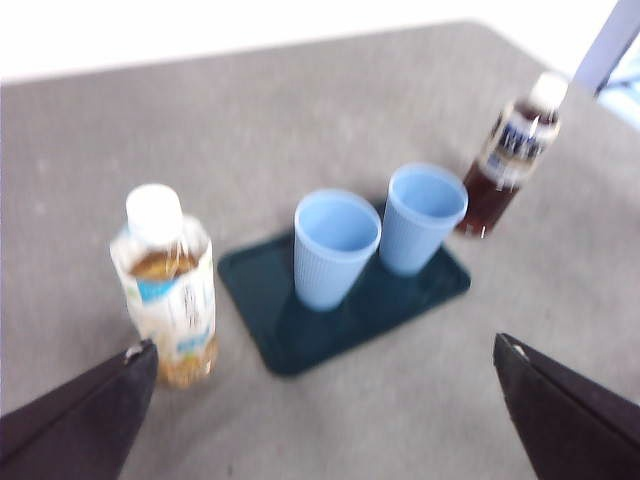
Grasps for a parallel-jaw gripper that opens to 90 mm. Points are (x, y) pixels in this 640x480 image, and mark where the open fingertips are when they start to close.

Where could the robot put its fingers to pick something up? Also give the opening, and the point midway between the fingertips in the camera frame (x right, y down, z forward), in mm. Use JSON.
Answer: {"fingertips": [[289, 231], [377, 255]], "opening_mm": 90, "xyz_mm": [6, 3, 444]}

